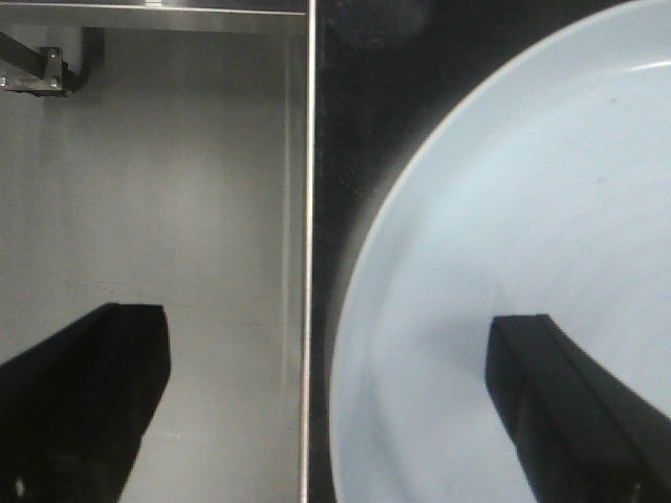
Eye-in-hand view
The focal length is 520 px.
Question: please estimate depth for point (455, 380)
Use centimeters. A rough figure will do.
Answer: Close to 14 centimeters.

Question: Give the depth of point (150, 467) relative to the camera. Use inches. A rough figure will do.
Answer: I'd estimate 36 inches.

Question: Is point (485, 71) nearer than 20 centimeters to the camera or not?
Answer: Yes

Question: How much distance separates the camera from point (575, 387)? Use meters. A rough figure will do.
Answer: The camera is 0.09 meters from point (575, 387).

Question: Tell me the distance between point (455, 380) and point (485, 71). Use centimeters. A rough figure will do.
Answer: ~8 centimeters

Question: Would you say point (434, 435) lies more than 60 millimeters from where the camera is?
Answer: Yes

